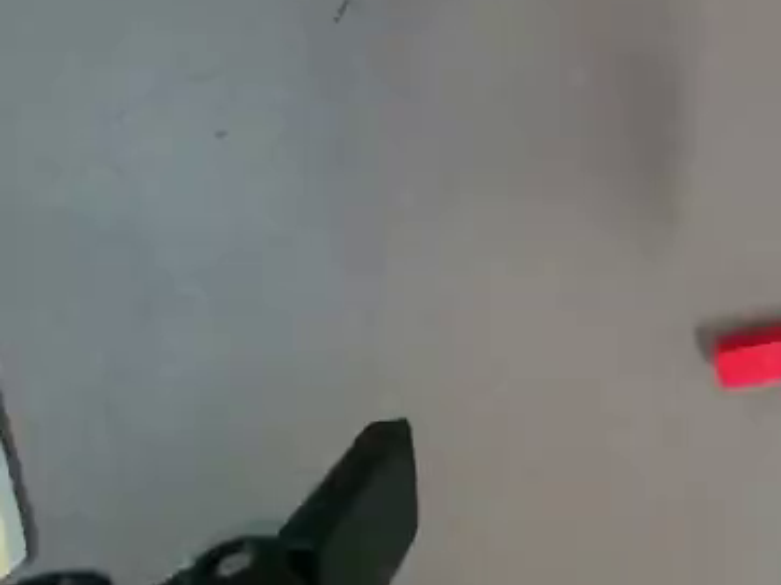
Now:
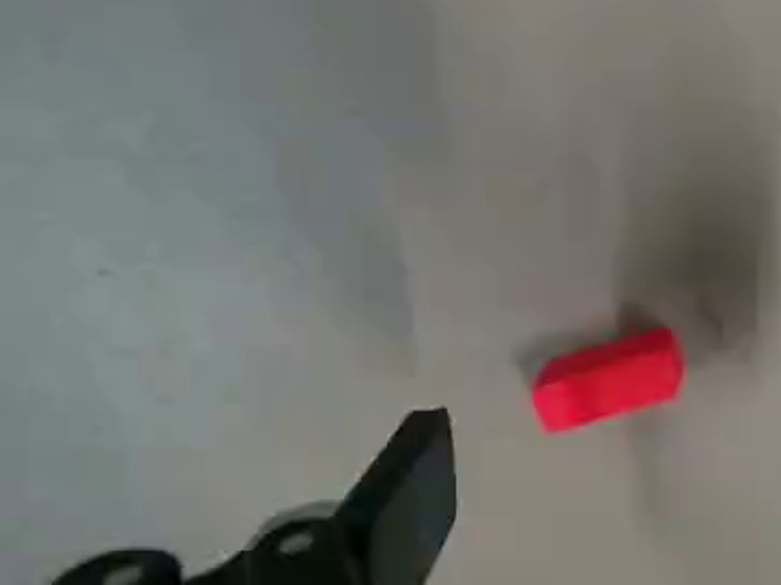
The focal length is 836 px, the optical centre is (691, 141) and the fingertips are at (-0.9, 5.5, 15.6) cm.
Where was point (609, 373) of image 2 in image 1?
[772, 347]
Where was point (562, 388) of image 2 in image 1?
[735, 355]
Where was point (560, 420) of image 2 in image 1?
[734, 380]
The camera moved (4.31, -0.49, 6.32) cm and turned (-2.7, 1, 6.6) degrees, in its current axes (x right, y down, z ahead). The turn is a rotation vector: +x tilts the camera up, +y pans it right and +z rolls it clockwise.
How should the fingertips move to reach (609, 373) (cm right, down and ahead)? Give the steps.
Same point in image 1: (772, 347)
Lens distortion: small
Corrected for the turn = (772, 347) rotated by (2.7, -1, -6.6) degrees = (777, 296)
Shift in x = 777 - 609 = 168 px
Pixels from centre = 777 - 691 = 86 px
Depth = (focal length × move right - pixels from centre × move ahead) / shift = (836 × 4.31 - 86 × 6.32) / 168 = (3603.16 - 543.52) / 168 = 3059.64 / 168 = 18.2 cm
Right of the camera = (x - centre x) × depth / focal length = (609 - 691) × 18.2 / 836 = -1.8 cm
Down from the camera = (y - centre y) × depth / focal length = (373 - 141) × 18.2 / 836 = 5.1 cm
Offset = (right, down, depth) - fingertips = (-1.8, 5.1, 18.2) - (-0.9, 5.5, 15.6) = (-0.9, -0.4, 2.6) cm
Between the fingers? no
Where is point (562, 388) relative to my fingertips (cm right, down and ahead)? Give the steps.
Same point in image 1: (735, 355)
Lens distortion: small
Corrected for the turn = (735, 355) rotated by (2.7, -1, -6.6) degrees = (742, 308)
Shift in x = 742 - 562 = 180 px
Pixels from centre = 742 - 691 = 51 px
Depth = (focal length × move right - pixels from centre × move ahead) / shift = (836 × 4.31 - 51 × 6.32) / 180 = (3603.16 - 322.32) / 180 = 3280.84 / 180 = 18.2 cm
Right of the camera = (x - centre x) × depth / focal length = (562 - 691) × 18.2 / 836 = -2.8 cm
Down from the camera = (y - centre y) × depth / focal length = (388 - 141) × 18.2 / 836 = 5.4 cm
Offset = (right, down, depth) - fingertips = (-2.8, 5.4, 18.2) - (-0.9, 5.5, 15.6) = (-1.9, -0.1, 2.6) cm
Between the fingers? no
